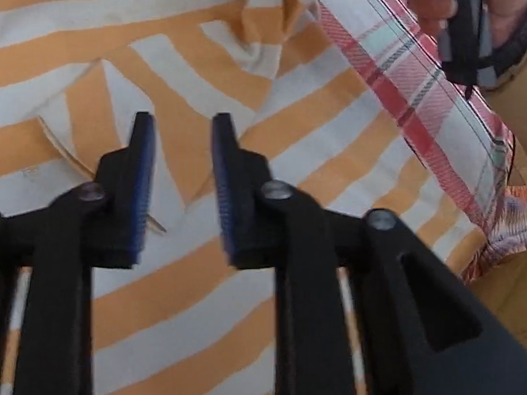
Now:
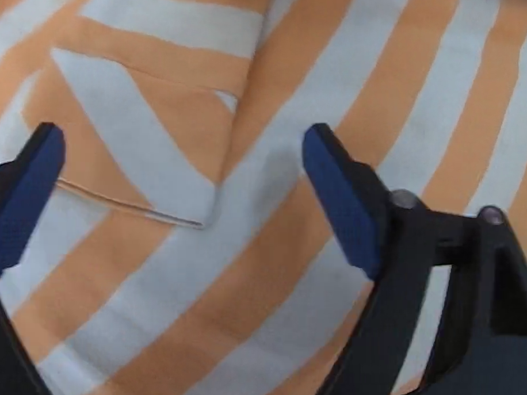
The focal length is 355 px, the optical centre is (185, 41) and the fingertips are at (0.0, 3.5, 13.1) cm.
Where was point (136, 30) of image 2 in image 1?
[168, 81]
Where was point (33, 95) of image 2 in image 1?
[76, 83]
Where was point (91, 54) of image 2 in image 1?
[131, 80]
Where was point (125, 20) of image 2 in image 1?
[162, 70]
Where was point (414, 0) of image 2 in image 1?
[341, 156]
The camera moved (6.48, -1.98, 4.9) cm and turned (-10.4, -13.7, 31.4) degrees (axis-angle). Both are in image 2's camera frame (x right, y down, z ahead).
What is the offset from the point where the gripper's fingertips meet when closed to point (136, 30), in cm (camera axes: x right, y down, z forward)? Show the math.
In image 1: (168, 81)
Lens distortion: small
Without the rotation = (168, 81) rotated by (10.4, 13.7, -31.4) degrees = (256, -1)
Disparity in x = 256 − 136 = 120 px
Pixels from centre = 256 − 185 = 71 px
Depth = (focal length × move right − pixels from centre × move ahead) ÷ disparity = (355 × 6.48 − 71 × 4.9) ÷ 120 = (2300.4 − 347.9) ÷ 120 = 1952.5 ÷ 120 = 16.3 cm
Right of the camera = (x − centre x) × depth ÷ focal length = (136 − 185) × 16.3 ÷ 355 = -2.2 cm
Down from the camera = (y − centre y) × depth ÷ focal length = (30 − 41) × 16.3 ÷ 355 = -0.5 cm
Offset = (right, down, depth) − fingertips = (-2.2, -0.5, 16.3) − (0.0, 3.5, 13.1) = (-2.2, -4.0, 3.2) cm
Would closing now pinch that exact spot? no
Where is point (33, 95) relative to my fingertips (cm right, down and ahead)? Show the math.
In image 1: (76, 83)
Lens distortion: large, but it mostly cancels out here
Without the rotation = (76, 83) rotated by (10.4, 13.7, -31.4) degrees = (180, 47)
Disparity in x = 180 − 33 = 147 px
Pixels from centre = 180 − 185 = -5 px
Depth = (focal length × move right − pixels from centre × move ahead) ÷ disparity = (355 × 6.48 − (-5) × 4.9) ÷ 147 = (2300.4 − (-24.5)) ÷ 147 = 2324.9 ÷ 147 = 15.8 cm
Right of the camera ≈ -7.3 cm
Down from the camera ≈ 2.6 cm
Offset = (right, down, depth) − fingertips = (-7.3, 2.6, 15.8) − (0.0, 3.5, 13.1) = (-7.3, -0.9, 2.7) cm
Would closing now pinch that exact spot? no
